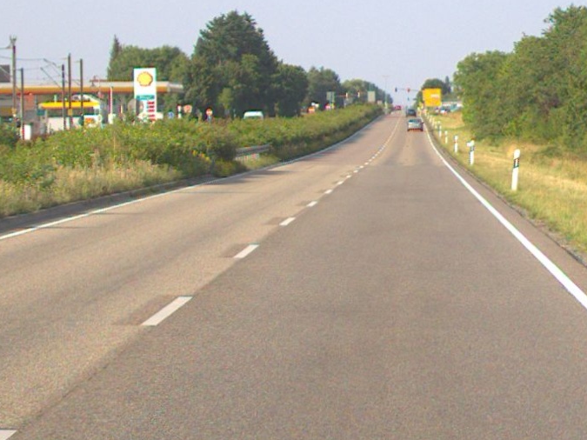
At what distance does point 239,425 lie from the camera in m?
16.3

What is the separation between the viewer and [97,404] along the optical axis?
57.3 ft

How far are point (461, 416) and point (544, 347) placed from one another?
236 inches

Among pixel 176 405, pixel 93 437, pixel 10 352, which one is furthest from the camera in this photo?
pixel 10 352

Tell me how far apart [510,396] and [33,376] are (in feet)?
11.0

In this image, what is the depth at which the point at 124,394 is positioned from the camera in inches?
711

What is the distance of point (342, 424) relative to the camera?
1645 cm

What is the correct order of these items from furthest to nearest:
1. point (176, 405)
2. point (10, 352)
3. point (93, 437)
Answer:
point (10, 352)
point (176, 405)
point (93, 437)

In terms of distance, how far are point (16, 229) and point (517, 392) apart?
2579cm

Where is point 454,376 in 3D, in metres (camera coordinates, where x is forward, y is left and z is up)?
(19.74, -1.07, -1.03)

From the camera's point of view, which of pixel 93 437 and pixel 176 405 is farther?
pixel 176 405

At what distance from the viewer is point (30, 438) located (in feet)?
51.0

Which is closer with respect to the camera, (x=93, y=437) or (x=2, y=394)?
(x=93, y=437)

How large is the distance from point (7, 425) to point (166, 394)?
2179mm

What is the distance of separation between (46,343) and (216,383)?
12.3 ft

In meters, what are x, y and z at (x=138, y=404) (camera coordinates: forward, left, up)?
(17.48, 0.90, -1.07)

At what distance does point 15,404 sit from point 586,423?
3.37 meters

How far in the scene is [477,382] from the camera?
19316mm

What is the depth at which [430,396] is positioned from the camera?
18.1 meters

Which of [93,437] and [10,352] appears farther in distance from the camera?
[10,352]

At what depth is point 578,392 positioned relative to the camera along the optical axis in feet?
61.0

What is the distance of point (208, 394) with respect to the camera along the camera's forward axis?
18.4 metres

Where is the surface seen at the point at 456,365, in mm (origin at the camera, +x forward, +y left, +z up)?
(20605, -1127, -1001)
